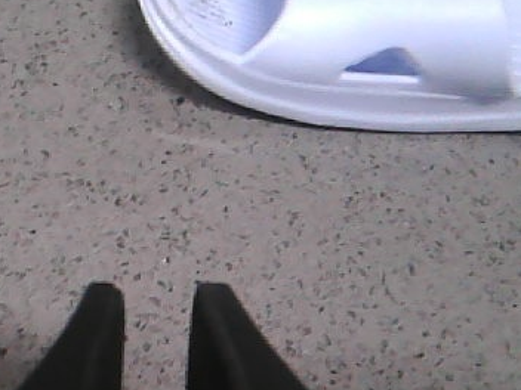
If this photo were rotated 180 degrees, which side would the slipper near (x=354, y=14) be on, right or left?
Left

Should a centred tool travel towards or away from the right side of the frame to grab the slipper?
Towards

